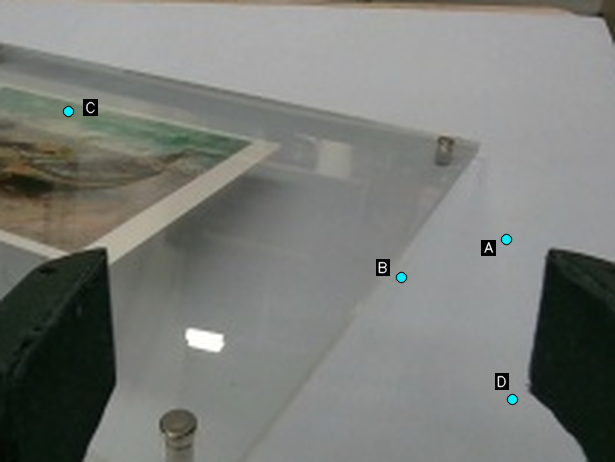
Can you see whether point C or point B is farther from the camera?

Point C.

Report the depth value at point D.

21.0 centimeters.

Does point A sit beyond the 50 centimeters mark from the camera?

No.

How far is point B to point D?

6.5 centimeters.

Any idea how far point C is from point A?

21.4 centimeters.

